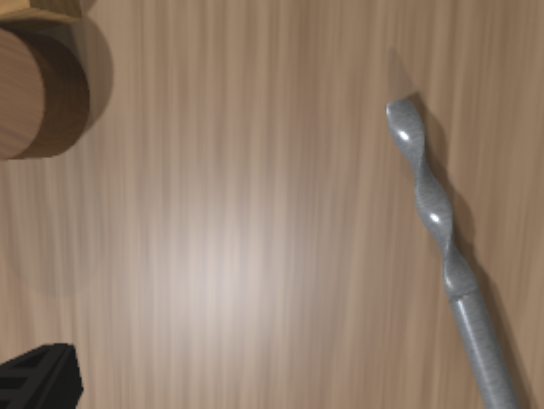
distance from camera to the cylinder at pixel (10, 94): 26.3cm
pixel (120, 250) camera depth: 28.5cm
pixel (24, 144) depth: 26.3cm
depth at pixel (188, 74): 26.7cm
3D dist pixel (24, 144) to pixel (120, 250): 5.2cm
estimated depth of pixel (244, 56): 25.8cm
